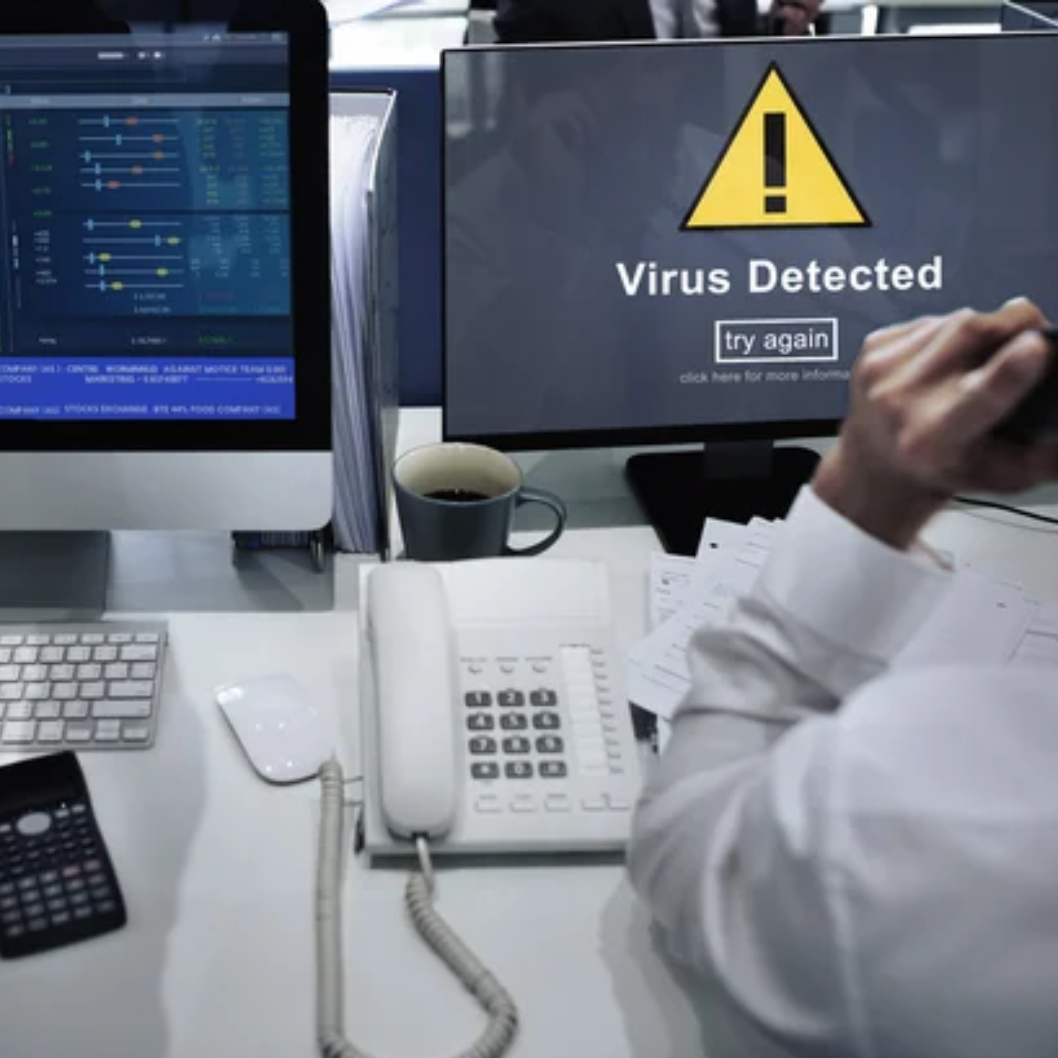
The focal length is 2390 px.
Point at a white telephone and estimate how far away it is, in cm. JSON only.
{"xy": [495, 710], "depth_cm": 136.4}
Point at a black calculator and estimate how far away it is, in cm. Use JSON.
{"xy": [40, 854], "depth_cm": 131.2}
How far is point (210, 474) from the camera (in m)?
1.502
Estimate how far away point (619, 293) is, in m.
1.581
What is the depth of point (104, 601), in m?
1.574
